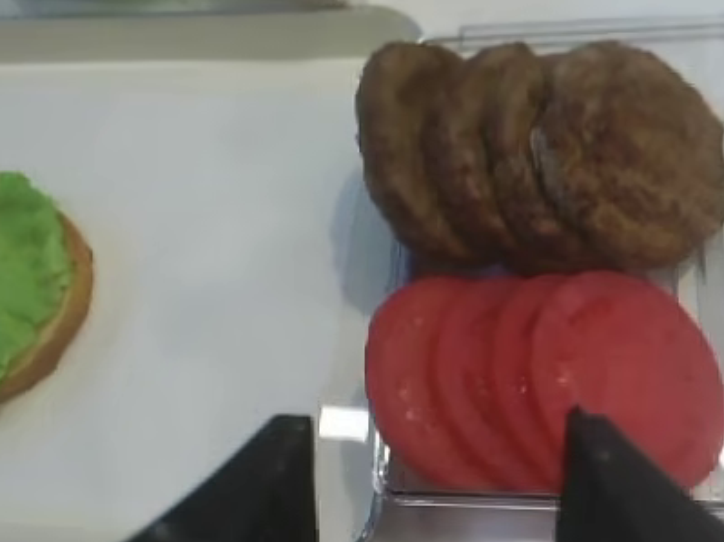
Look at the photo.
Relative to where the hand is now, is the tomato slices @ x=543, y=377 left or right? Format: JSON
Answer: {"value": "right"}
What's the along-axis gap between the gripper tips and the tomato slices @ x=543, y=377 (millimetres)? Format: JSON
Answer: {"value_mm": 162}
